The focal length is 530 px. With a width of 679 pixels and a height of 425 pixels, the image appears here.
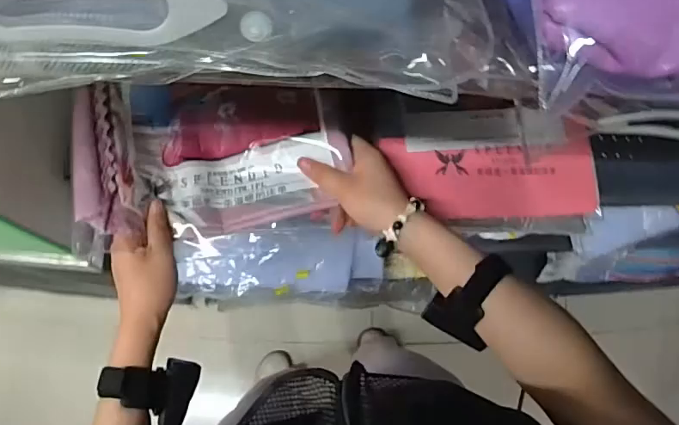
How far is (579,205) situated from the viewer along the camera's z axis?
0.571 metres

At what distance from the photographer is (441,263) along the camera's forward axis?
430 millimetres

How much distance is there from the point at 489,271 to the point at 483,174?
0.558ft

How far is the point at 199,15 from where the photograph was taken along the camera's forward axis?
0.165m

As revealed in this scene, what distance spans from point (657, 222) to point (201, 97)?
0.857 m

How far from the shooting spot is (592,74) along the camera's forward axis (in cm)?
22.0

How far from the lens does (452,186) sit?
0.548 metres

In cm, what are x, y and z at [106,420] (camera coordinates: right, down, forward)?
(-17.7, 17.1, 37.0)

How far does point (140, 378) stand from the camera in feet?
1.298

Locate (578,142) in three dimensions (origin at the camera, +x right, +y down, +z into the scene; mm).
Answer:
(284, -75, 574)

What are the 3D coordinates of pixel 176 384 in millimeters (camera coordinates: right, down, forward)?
(-139, 155, 438)

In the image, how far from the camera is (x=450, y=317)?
0.449 meters

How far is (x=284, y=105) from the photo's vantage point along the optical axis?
1.629 feet

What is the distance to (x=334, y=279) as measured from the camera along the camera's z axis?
872 mm
